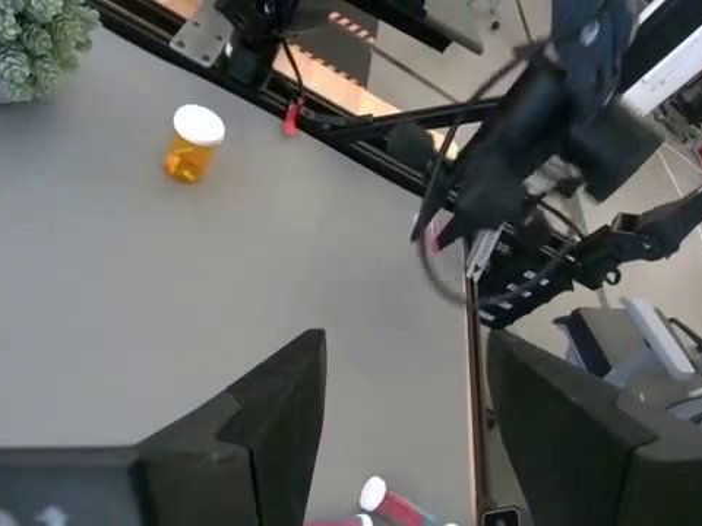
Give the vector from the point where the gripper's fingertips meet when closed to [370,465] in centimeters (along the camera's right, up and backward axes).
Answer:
(0.4, -15.8, -30.4)

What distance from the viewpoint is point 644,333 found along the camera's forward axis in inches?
46.22

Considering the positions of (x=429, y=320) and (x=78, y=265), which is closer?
(x=78, y=265)

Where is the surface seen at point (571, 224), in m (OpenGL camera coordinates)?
(0.380, 0.067, -0.804)

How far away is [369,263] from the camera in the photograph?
54.4 centimetres

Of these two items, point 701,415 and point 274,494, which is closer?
point 274,494

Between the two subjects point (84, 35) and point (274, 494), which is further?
point (84, 35)

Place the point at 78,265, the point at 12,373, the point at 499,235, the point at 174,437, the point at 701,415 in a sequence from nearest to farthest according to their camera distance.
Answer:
1. the point at 174,437
2. the point at 12,373
3. the point at 78,265
4. the point at 499,235
5. the point at 701,415

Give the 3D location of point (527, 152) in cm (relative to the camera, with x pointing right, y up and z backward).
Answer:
(15.9, 9.9, -42.2)

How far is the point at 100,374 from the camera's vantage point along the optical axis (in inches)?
13.59

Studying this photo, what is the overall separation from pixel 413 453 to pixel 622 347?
4.031 feet

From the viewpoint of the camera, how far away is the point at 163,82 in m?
0.53

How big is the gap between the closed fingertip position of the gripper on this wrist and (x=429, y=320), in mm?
444

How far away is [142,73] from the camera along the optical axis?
52.3 centimetres

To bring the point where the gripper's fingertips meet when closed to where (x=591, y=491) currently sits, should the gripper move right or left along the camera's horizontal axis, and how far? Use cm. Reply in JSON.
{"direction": "right", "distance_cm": 2.0}

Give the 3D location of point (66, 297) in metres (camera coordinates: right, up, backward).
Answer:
(-0.215, -0.026, -0.362)

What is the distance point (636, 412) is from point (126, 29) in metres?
0.63

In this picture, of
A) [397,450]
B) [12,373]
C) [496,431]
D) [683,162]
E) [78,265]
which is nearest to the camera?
[12,373]

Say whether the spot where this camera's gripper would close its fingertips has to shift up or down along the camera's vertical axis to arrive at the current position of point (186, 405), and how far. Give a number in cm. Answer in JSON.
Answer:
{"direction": "down", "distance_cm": 8.9}

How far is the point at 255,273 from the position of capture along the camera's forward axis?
0.46m

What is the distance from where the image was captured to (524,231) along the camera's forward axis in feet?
2.30

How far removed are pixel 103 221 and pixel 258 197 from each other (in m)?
0.15

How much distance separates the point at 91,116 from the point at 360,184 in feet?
1.00

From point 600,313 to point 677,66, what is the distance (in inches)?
121.48

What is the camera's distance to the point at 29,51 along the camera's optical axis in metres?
0.35

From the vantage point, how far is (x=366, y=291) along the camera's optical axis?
51.8cm

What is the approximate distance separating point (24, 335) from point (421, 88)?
2.68 meters
